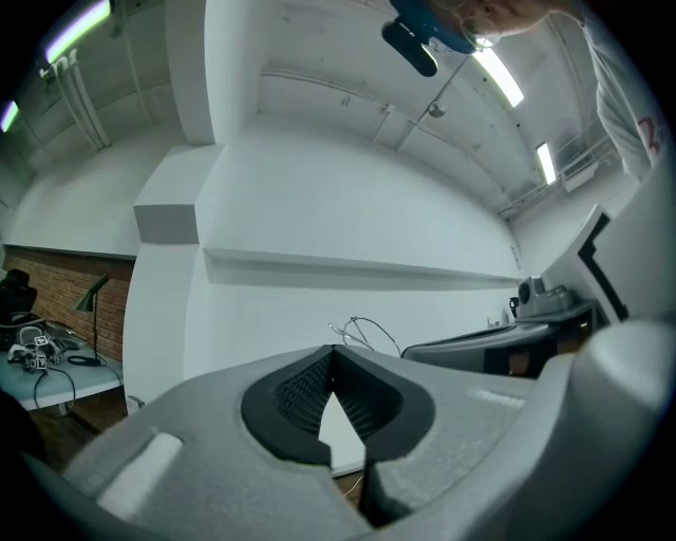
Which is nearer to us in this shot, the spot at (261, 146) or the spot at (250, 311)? the spot at (250, 311)
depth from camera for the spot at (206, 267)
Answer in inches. 28.8 inches
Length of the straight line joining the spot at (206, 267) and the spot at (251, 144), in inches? 41.3 inches
